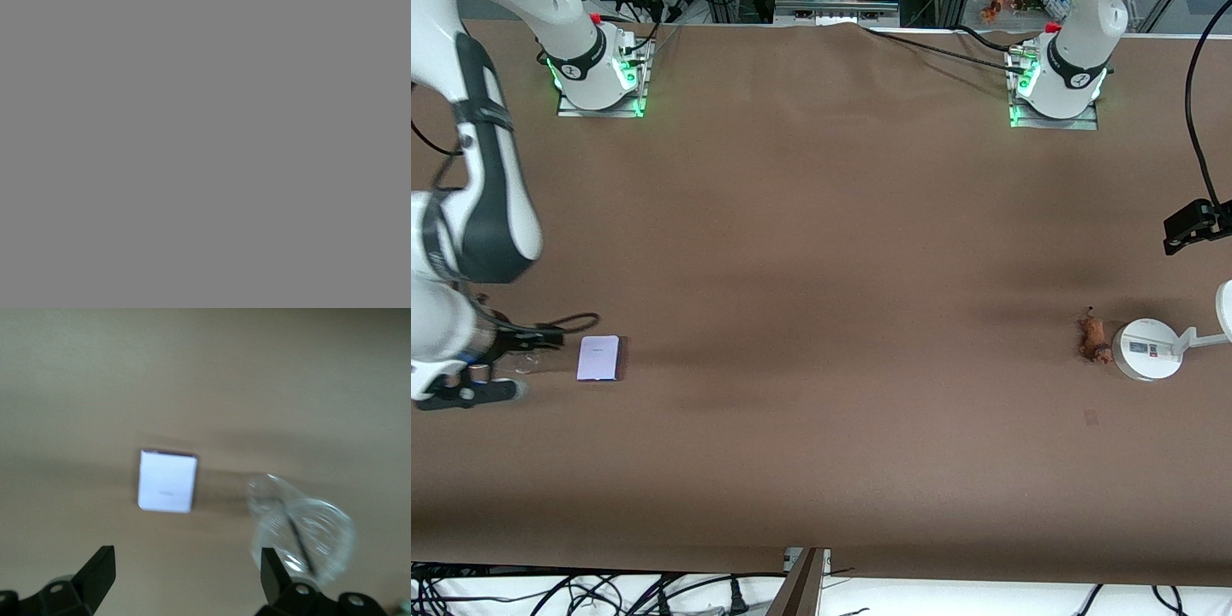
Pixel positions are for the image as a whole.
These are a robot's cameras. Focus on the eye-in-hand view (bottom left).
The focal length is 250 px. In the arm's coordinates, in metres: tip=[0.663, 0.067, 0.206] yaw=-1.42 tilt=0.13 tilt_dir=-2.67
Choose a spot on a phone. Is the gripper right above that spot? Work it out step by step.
Phone: at (167, 482)
Going straight down, the gripper lands at: (192, 472)
Gap right in the picture ≈ -0.035 m
Gap up in the picture ≈ -0.013 m
Picture right, in the arm's axes = (cos(yaw), sin(yaw)) = (cos(-1.42), sin(-1.42)) = (0.150, -0.989)
Picture up, in the arm's axes = (-sin(yaw), cos(yaw)) = (0.989, 0.150)
Move = gap right * picture right + gap up * picture up = -0.035 * (0.150, -0.989) + (-0.013) * (0.989, 0.150) = (-0.018, 0.033) m
New position = tip + move = (0.663, 0.067) + (-0.018, 0.033) = (0.645, 0.100) m
Distance to move = sqrt((-0.018)^2 + 0.033^2) = 0.038 m
Lined up (within 0.02 m)? 0.038 >= 0.02, so no
